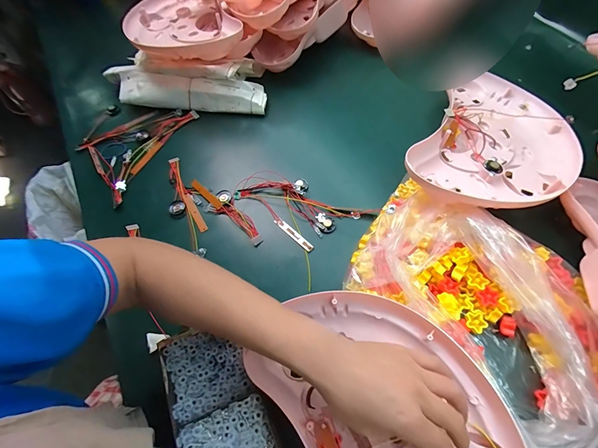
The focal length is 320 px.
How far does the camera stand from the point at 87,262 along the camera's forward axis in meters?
0.267

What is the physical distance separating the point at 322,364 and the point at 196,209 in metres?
0.352

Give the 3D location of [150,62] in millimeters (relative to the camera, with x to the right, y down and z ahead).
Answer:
(-286, -310, 605)

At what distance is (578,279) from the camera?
41.3 cm

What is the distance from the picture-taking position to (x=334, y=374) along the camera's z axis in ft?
0.911

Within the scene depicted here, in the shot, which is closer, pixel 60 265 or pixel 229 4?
pixel 60 265

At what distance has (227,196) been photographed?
21.02 inches

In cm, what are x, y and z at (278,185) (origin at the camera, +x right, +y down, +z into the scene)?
(-3.6, -6.6, 53.8)

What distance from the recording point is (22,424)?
0.195 metres

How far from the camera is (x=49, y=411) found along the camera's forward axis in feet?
0.709

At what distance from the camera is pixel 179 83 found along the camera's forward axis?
0.652m

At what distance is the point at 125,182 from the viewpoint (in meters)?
0.570

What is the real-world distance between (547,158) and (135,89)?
2.465ft

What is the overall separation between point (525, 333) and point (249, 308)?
0.348 m

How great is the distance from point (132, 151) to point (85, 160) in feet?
0.438

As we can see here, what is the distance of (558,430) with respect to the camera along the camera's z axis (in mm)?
323

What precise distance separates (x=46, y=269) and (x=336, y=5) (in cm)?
69.4

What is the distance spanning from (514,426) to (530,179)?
337 millimetres

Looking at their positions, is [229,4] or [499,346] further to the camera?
[229,4]

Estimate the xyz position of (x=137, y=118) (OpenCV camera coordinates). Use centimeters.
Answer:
(-33.4, -21.8, 65.0)

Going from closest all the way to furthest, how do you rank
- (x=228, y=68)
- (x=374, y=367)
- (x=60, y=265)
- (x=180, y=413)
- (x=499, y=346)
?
(x=60, y=265)
(x=374, y=367)
(x=180, y=413)
(x=499, y=346)
(x=228, y=68)

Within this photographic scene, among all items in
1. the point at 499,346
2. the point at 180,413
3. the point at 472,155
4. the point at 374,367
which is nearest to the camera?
the point at 374,367
